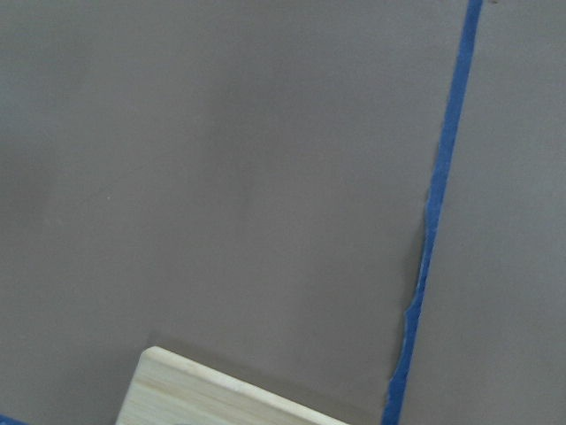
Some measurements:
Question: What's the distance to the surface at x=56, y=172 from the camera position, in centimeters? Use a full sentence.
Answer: The range from the camera to the surface at x=56, y=172 is 30.6 cm.

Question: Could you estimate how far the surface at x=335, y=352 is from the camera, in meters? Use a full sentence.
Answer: The distance between the lens and the surface at x=335, y=352 is 0.262 m.

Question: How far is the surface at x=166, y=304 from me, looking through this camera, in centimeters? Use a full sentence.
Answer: From where the picture was taken, the surface at x=166, y=304 is about 28.1 cm away.

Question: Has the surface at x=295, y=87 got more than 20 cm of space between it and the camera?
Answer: yes

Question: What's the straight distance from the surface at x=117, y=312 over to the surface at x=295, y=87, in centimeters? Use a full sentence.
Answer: Measured point to point, the surface at x=117, y=312 and the surface at x=295, y=87 are 20.1 cm apart.

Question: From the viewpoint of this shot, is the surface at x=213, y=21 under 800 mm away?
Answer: yes

